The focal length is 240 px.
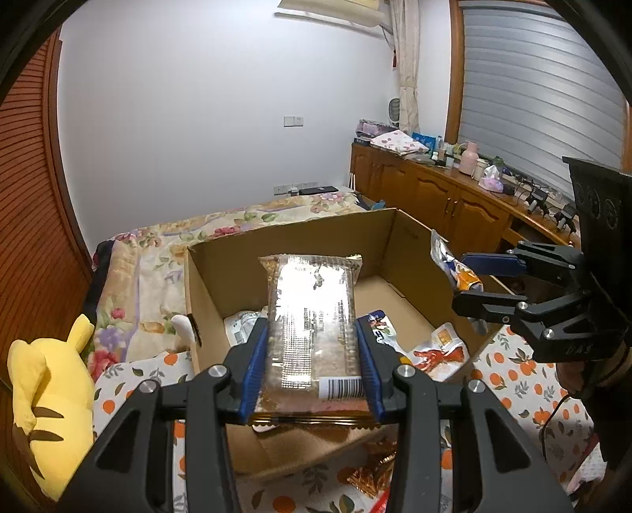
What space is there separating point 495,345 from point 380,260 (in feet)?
0.804

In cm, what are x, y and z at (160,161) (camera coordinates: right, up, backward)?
(-115.0, 75.4, -144.0)

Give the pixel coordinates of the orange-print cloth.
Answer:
(514,375)

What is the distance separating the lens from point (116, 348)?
435 mm

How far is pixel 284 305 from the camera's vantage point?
0.114 meters

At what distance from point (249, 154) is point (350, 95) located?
1.056 metres

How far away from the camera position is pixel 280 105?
1.617m

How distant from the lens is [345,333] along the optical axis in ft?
0.353

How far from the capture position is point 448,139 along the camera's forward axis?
1.544 m

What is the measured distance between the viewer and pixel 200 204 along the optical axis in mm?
1795

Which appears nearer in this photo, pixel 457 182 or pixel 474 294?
pixel 474 294

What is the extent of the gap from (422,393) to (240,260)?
25.7 cm

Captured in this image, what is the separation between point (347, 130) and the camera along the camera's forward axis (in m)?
1.985

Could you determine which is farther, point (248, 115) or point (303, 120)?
point (303, 120)

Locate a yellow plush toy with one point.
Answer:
[44, 395]

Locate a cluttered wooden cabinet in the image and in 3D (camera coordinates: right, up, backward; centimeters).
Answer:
(454, 197), at (87.0, 39.8, -128.7)

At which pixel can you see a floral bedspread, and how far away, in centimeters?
[158, 245], 92.7 centimeters

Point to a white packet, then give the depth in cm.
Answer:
(243, 328), 29.0 cm

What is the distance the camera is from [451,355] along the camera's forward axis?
263 mm

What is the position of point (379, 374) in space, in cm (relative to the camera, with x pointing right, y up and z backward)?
(2.3, -4.0, -7.7)

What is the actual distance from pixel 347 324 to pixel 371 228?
10.39 inches

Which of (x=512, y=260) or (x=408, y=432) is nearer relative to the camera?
(x=408, y=432)

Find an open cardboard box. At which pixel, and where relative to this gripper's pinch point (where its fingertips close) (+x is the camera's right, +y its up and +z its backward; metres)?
(292, 229), offset (-0.026, 0.075, -0.167)
